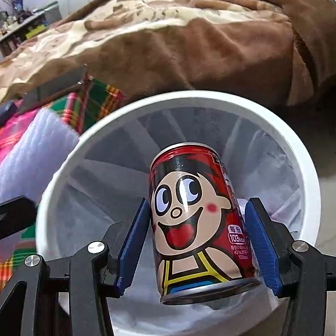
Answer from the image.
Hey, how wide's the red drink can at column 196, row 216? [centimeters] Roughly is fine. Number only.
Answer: 4
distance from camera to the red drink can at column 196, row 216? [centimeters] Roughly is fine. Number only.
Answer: 10
